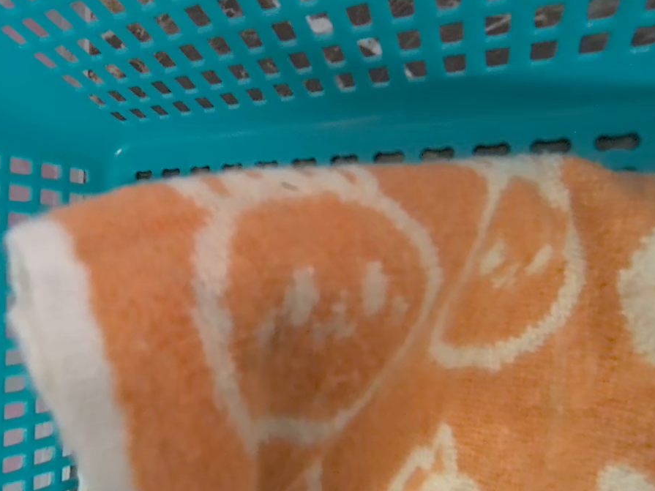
Tell me the distance from the viewpoint to the surface at column 89, row 20. No need to be exact. -> ~6 in
The surface at column 118, row 93 — depth? No need to be exact. -> ~7 in
What's the camera's distance to the surface at column 94, row 135? No need to be exact. -> ~8 in
Determine whether the surface at column 175, row 101 or the surface at column 129, row 151 is closer to the camera. -> The surface at column 175, row 101
Need to know the nearer one: the surface at column 125, row 174 or the surface at column 652, row 41. -> The surface at column 652, row 41
Length of the straight line joining the surface at column 175, row 101 and the surface at column 125, row 174? No need to be exact. -> ~2 in
